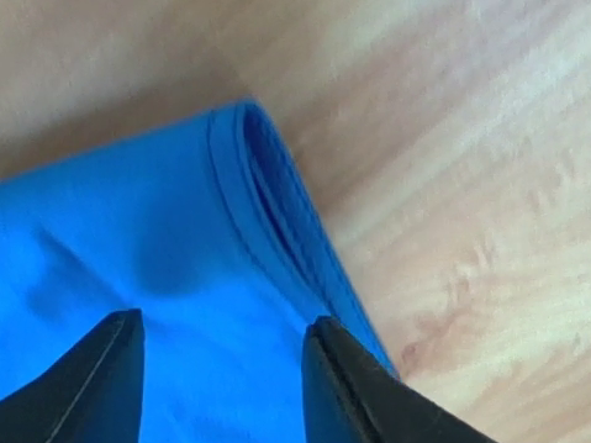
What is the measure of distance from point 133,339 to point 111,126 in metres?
0.05

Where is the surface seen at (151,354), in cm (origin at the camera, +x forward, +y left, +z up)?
(18.4, 3.4, -3.1)

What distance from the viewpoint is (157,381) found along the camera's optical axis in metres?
0.19

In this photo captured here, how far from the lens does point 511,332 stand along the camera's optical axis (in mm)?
183

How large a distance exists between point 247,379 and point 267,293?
0.03 meters

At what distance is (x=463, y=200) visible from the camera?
168 mm

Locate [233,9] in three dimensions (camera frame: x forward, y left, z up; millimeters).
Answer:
(149, 12, 39)

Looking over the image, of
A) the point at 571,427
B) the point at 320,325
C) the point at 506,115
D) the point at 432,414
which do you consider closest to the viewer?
the point at 432,414

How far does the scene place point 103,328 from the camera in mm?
134

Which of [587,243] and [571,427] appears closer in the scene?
[587,243]

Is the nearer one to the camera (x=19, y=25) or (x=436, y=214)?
(x=19, y=25)

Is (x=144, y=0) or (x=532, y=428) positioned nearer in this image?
(x=144, y=0)

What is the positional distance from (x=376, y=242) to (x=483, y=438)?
0.09 meters

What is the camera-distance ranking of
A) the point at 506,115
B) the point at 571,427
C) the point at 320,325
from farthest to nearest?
the point at 571,427, the point at 506,115, the point at 320,325

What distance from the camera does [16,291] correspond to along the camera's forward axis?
0.17 metres

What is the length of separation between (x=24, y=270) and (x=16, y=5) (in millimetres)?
58

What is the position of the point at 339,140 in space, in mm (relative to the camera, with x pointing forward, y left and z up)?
(161, -9, 16)

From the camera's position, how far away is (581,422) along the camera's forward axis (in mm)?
196

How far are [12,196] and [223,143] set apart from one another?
0.154 feet

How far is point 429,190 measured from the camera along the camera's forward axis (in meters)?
0.17

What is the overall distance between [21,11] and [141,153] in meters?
0.04

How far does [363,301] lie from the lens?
179 millimetres

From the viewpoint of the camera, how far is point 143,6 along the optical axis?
14.8 centimetres
